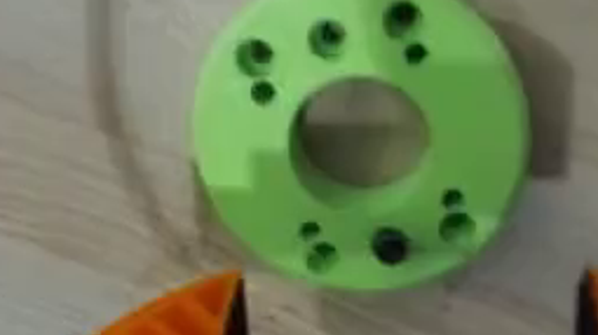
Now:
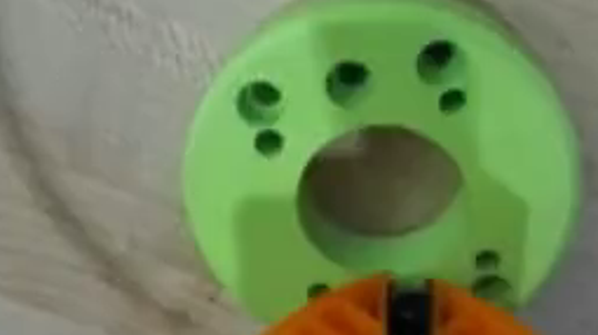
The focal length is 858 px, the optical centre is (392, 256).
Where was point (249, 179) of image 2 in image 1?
[247, 125]
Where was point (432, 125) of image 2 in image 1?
[400, 76]
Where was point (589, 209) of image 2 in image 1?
[544, 159]
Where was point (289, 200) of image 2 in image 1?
[281, 144]
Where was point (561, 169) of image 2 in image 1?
[510, 112]
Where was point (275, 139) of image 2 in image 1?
[268, 90]
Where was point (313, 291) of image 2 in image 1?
[301, 230]
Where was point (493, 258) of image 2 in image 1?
[457, 197]
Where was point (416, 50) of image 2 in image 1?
[381, 8]
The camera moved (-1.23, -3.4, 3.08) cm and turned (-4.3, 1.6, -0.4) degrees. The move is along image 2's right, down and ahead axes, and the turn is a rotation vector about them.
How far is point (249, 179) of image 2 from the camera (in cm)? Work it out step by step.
Match in image 1: (247, 125)
Lens distortion: small
With the camera's turn undone = (247, 125) rotated by (4.3, -1.6, 0.4) degrees = (221, 56)
Disparity in y = 56 - 179 = -123 px
Pixels from centre = 56 - 256 = -200 px
Depth = (focal length × move down - pixels from centre × move ahead) / disparity = (858 × (-3.4) - (-200) × 3.08) / (-123) = (-2917.2 - (-616)) / (-123) = -2301.2 / (-123) = 18.7 cm
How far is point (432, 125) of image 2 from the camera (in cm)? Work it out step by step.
Match in image 1: (400, 76)
Lens distortion: small
With the camera's turn undone = (400, 76) rotated by (4.3, -1.6, 0.4) degrees = (377, 8)
Disparity in y = 8 - 125 = -117 px
Pixels from centre = 8 - 256 = -248 px
Depth = (focal length × move down - pixels from centre × move ahead) / disparity = (858 × (-3.4) - (-248) × 3.08) / (-117) = (-2917.2 - (-763.84)) / (-117) = -2153.36 / (-117) = 18.4 cm
